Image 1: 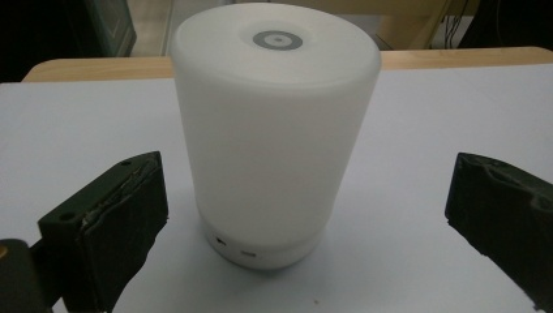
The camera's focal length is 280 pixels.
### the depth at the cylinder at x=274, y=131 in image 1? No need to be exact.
The cylinder at x=274, y=131 in image 1 sits about 10 cm away.

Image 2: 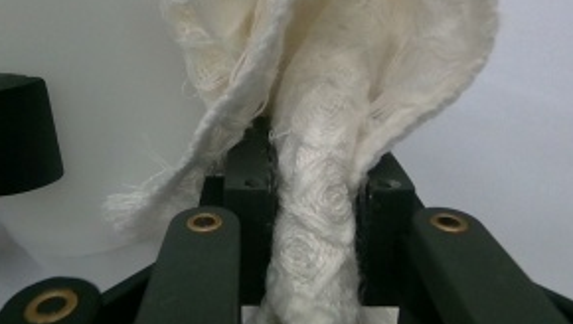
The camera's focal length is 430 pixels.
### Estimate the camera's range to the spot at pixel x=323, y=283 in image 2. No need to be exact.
7 cm.

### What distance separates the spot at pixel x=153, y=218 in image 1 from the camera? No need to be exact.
Roughly 8 cm from the viewpoint.

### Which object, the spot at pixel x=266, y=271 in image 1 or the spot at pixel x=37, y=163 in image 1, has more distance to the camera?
The more distant is the spot at pixel x=37, y=163 in image 1.

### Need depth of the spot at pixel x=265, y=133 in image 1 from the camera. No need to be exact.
Looks like 10 cm.

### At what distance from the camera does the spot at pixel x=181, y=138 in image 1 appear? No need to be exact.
Depth: 24 cm.

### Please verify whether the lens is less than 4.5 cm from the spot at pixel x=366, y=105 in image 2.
No

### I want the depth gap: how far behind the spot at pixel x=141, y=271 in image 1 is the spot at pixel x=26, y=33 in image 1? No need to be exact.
85 cm farther.

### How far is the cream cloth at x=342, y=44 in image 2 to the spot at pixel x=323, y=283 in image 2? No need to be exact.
Approximately 5 cm.

